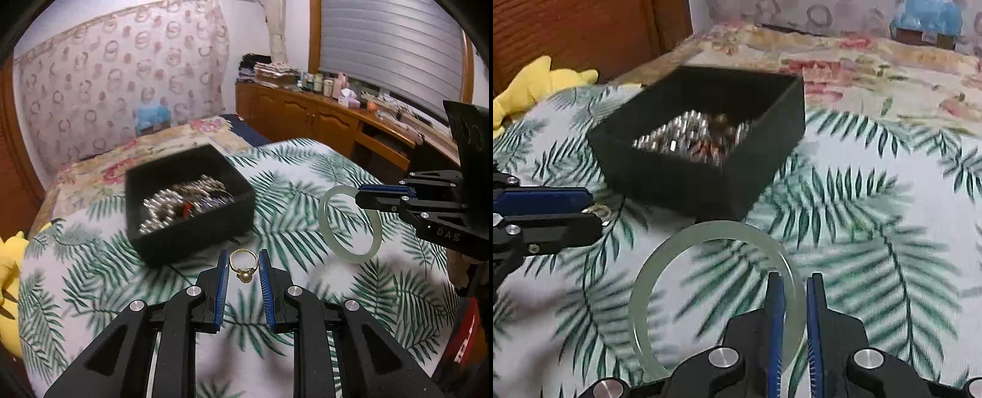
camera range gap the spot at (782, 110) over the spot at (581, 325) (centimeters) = 5.5
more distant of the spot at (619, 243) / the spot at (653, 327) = spot at (619, 243)
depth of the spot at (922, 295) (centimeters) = 18.5
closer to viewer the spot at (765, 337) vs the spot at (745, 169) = spot at (765, 337)
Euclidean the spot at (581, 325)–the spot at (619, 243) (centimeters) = 6.8
